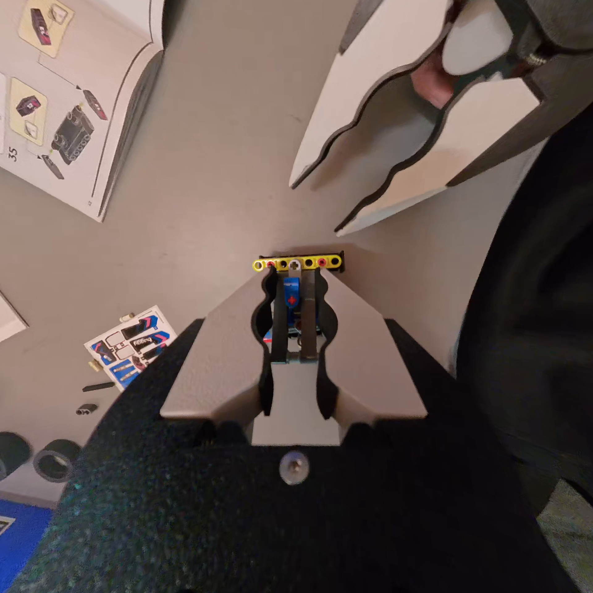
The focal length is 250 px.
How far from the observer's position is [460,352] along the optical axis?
26.3 cm

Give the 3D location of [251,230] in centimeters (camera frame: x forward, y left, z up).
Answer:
(20.9, 3.8, 5.5)

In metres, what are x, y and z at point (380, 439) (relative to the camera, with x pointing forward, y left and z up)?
(0.063, -0.021, -0.036)

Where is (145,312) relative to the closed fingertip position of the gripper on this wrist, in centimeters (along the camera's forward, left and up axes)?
(7.6, 13.9, -2.9)

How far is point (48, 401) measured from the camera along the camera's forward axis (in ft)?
0.830

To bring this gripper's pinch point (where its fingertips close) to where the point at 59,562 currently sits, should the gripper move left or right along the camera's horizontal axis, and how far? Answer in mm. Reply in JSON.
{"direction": "left", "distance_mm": 39}

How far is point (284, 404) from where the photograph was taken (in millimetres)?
250

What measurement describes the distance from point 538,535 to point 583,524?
195.3cm

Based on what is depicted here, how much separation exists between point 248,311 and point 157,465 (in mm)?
56

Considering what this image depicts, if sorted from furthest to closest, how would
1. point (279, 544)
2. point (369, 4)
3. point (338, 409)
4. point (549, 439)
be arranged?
point (549, 439)
point (369, 4)
point (338, 409)
point (279, 544)

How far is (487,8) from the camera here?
0.098 metres

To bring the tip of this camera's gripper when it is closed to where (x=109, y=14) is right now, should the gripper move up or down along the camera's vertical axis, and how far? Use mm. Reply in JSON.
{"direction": "up", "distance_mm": 177}

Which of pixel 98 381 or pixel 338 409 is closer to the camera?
pixel 338 409

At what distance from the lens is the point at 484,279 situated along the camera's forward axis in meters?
0.238

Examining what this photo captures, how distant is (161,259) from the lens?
21.6cm

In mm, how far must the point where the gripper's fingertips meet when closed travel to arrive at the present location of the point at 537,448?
279

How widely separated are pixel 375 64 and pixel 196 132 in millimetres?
141

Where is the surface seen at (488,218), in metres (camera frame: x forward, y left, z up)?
(0.204, -0.157, 0.064)

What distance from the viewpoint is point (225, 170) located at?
19.8cm

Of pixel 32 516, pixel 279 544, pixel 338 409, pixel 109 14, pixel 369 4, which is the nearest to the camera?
pixel 279 544

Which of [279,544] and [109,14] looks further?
[109,14]

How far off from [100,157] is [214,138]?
3.40 inches

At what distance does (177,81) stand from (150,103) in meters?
0.026

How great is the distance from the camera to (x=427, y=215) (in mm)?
204

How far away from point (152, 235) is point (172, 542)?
0.717 ft

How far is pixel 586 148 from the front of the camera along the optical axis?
0.188 metres

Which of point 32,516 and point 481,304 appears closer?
point 481,304
